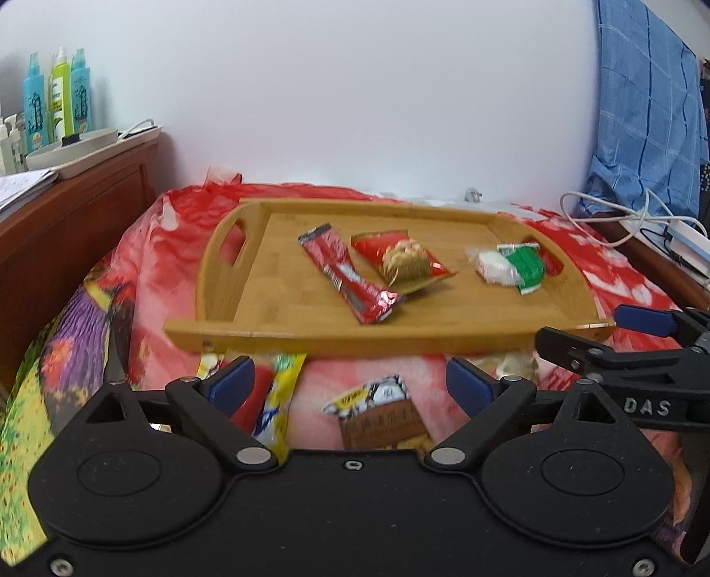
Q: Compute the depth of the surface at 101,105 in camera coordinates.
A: Around 47.2 centimeters.
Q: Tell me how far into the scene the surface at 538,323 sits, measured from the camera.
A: 22.7 centimeters, roughly.
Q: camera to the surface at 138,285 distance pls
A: 27.3 centimeters, roughly.
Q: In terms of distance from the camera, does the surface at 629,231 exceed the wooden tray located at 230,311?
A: Yes
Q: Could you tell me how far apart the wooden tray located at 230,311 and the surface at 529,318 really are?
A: Looks like 24.9 centimeters.
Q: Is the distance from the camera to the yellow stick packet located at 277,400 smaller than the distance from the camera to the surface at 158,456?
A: No
